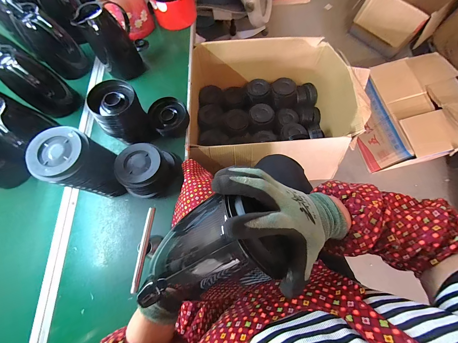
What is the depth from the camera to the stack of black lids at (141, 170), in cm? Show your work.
Edge pixels: (113, 170), (175, 171)
Real size across the line of sight ≈ 17.4 cm
Size in the image = √((175 - 113)² + (171 - 170)²) = 62 px
Focal length ≈ 190 px
Depth = focal length × real size / size in the image = 190 × 17.4 / 62 = 53.3 cm
